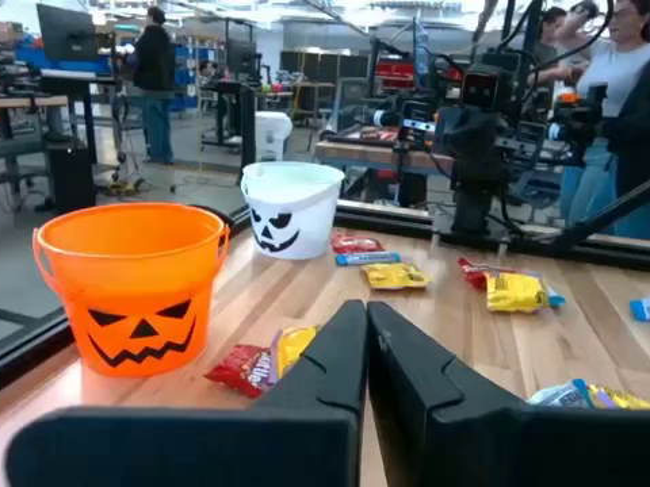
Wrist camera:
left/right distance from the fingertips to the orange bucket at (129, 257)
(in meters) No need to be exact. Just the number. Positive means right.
-0.15
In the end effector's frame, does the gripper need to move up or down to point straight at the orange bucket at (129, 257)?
down
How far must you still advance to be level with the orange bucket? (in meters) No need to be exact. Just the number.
0.19
